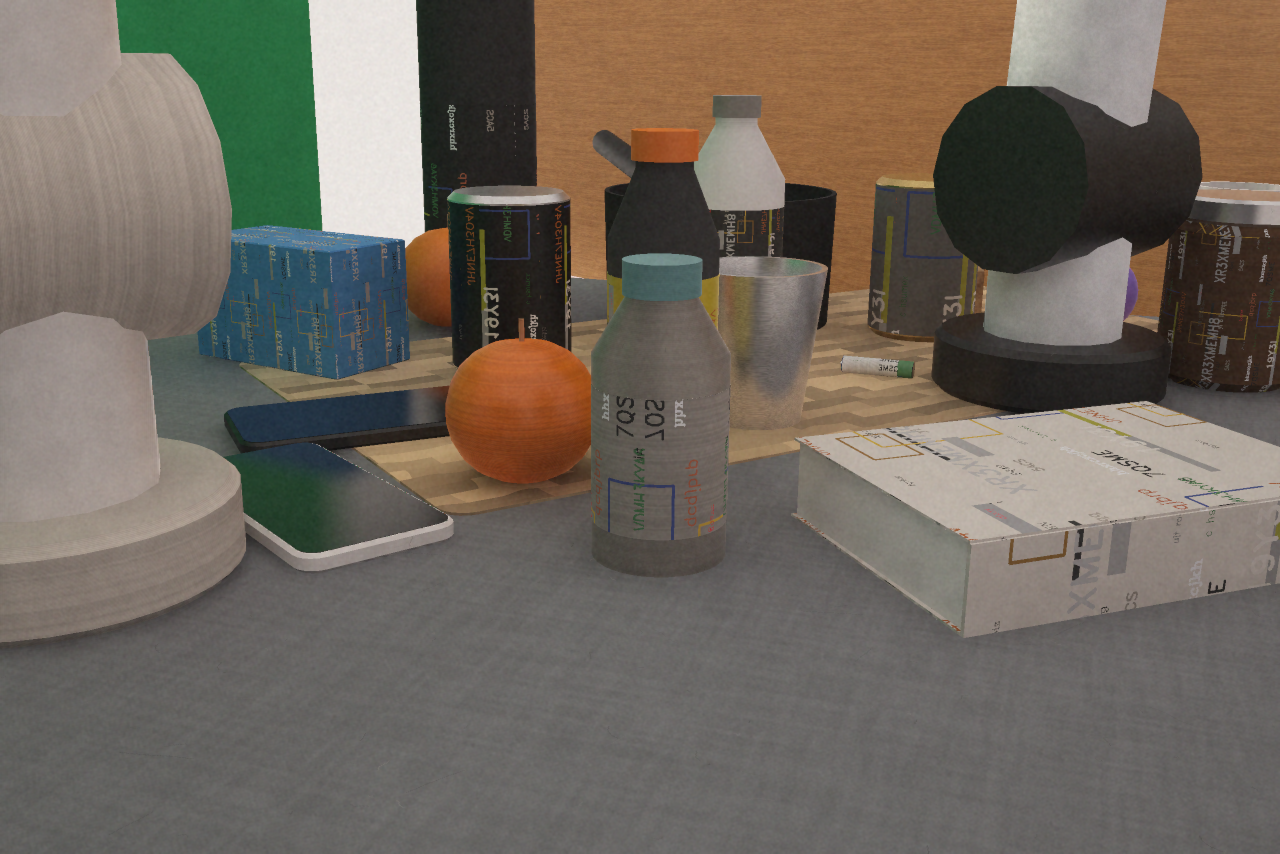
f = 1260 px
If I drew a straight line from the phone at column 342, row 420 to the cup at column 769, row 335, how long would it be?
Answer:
22.2 cm
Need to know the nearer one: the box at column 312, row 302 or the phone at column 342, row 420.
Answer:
the phone
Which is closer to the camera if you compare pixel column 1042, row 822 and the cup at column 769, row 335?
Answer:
pixel column 1042, row 822
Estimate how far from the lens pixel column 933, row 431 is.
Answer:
54.5 cm
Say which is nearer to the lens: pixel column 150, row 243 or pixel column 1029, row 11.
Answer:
pixel column 150, row 243
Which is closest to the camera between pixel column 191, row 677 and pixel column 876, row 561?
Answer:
pixel column 191, row 677
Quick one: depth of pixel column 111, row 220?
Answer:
41.2 cm
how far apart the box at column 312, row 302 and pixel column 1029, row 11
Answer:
43.8 cm
